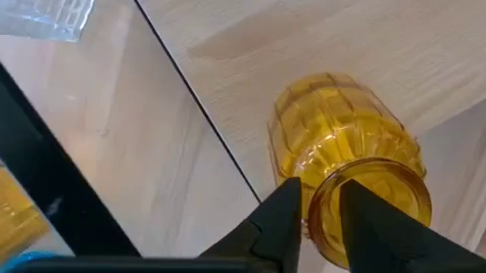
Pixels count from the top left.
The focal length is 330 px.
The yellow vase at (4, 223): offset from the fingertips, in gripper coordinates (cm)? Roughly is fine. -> left 18 cm; down 6 cm; forward 6 cm
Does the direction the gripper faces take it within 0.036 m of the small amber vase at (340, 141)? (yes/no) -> yes
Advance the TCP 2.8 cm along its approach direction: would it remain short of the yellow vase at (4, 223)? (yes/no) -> yes
